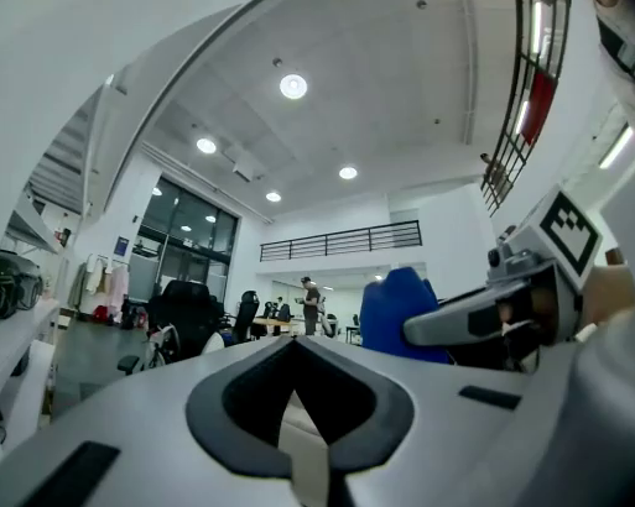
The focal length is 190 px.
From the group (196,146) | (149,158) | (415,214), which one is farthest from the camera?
(415,214)

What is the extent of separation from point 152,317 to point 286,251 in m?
6.201

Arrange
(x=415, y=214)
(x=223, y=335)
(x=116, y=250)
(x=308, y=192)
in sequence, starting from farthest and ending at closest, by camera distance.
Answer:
(x=308, y=192), (x=415, y=214), (x=116, y=250), (x=223, y=335)

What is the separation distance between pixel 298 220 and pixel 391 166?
4.010 meters

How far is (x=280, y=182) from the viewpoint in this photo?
669.5 centimetres

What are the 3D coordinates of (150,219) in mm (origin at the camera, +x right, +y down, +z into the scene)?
(-4663, -933, 3967)

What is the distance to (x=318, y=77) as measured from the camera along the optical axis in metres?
3.335

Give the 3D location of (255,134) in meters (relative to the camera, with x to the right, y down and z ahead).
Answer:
(-1.762, -3.569, 4.729)

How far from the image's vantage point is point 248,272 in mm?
6810

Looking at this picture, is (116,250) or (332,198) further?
(332,198)

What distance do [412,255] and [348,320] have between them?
369.7 cm

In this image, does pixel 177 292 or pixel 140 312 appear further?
pixel 140 312

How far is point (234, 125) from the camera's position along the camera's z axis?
4.348 m

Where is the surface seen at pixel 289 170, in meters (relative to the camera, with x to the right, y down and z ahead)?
(-0.959, -2.960, 6.159)

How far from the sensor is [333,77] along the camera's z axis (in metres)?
3.339

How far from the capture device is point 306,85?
110.19 inches

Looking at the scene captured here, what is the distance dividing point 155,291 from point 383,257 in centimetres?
663.6

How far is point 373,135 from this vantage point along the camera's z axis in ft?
16.044

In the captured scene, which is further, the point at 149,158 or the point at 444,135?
the point at 444,135

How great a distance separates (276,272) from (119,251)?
5.072 meters

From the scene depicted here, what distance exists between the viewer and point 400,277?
0.166 metres

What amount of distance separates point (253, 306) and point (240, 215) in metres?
5.409

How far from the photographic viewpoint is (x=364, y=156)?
5.621 metres
